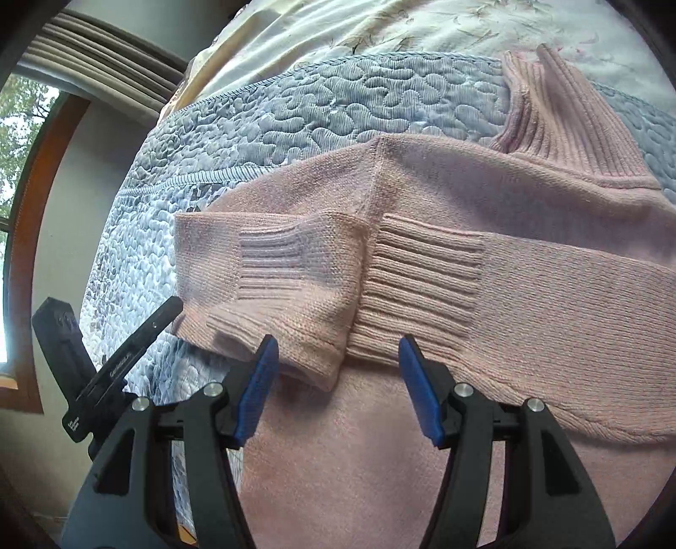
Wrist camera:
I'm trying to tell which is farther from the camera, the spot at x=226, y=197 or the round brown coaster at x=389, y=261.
no round brown coaster visible
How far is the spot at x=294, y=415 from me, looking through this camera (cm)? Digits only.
17
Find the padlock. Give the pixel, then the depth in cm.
not in frame
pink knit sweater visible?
yep
